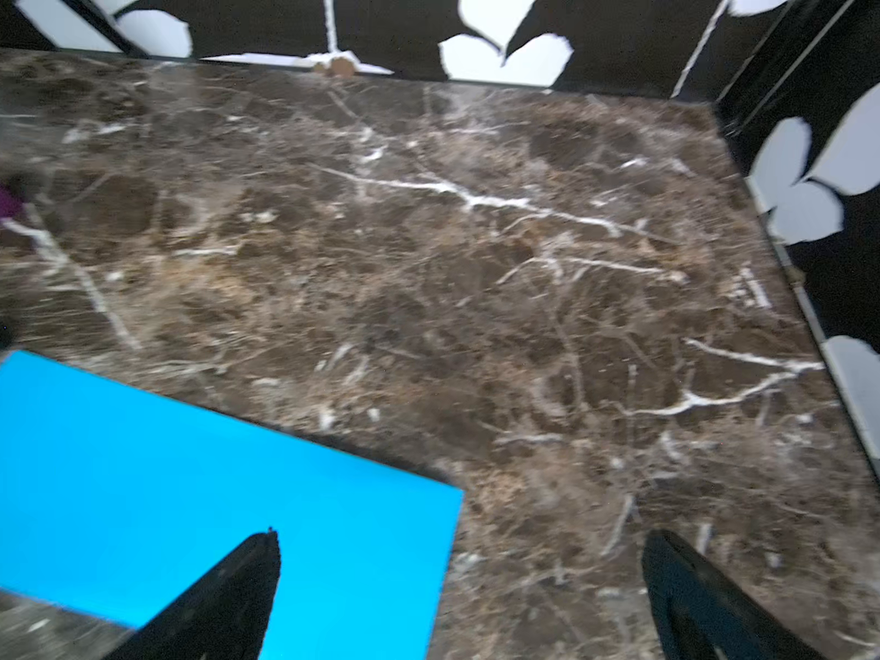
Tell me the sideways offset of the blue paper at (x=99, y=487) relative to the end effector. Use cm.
20.3 centimetres to the left
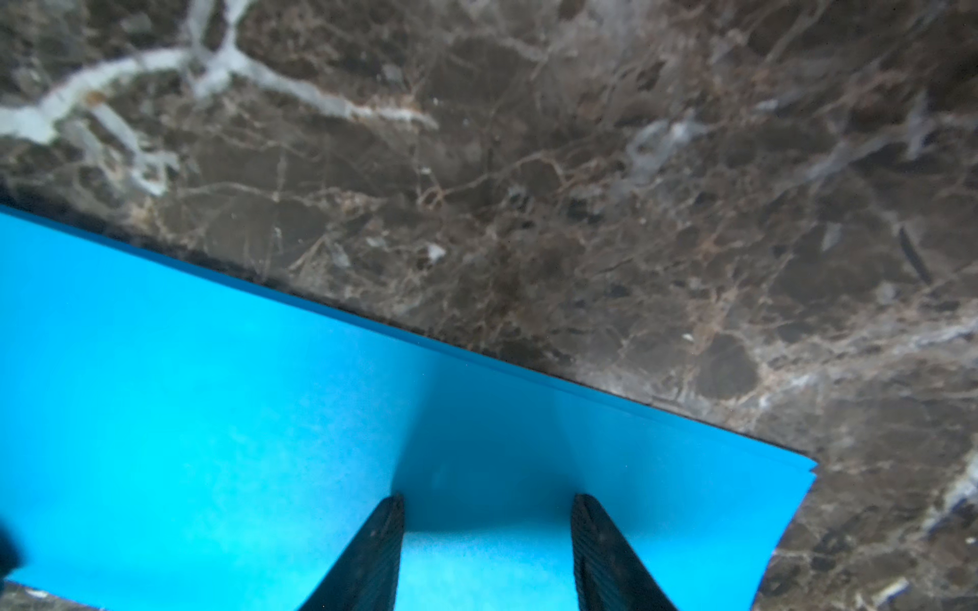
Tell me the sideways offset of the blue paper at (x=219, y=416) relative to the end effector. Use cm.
6.9 centimetres to the left
